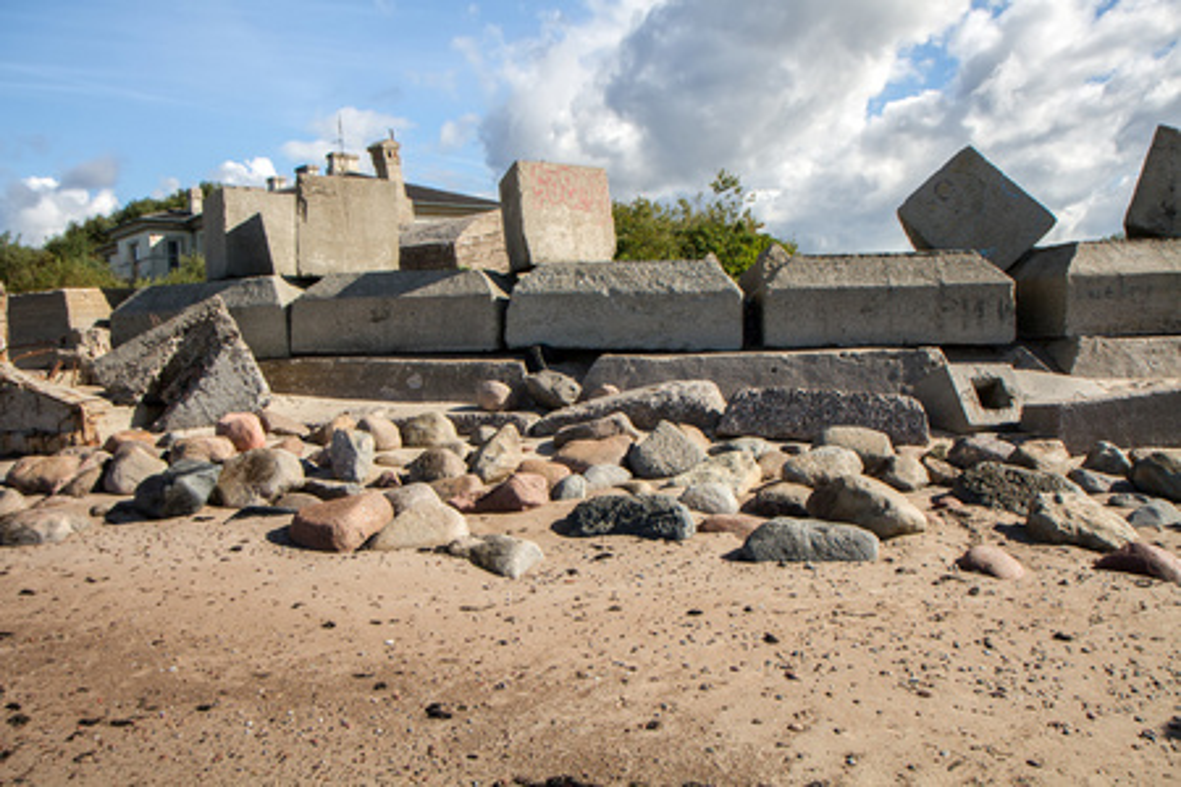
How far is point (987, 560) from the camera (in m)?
2.96
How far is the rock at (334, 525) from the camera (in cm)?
319.7
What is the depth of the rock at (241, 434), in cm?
472.9
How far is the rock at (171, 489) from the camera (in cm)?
360.7
